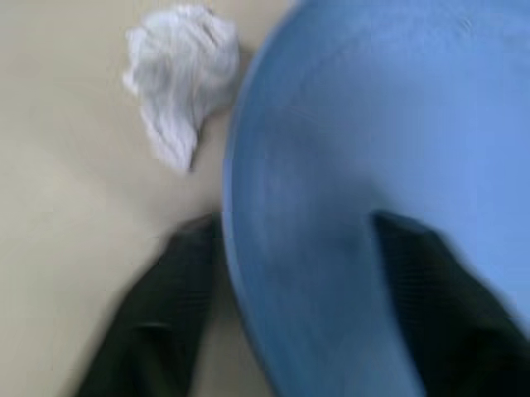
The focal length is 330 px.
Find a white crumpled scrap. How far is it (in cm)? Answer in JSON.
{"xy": [178, 78], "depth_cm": 11.0}
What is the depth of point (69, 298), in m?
0.095
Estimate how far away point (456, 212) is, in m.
0.116
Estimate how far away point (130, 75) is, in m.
0.112
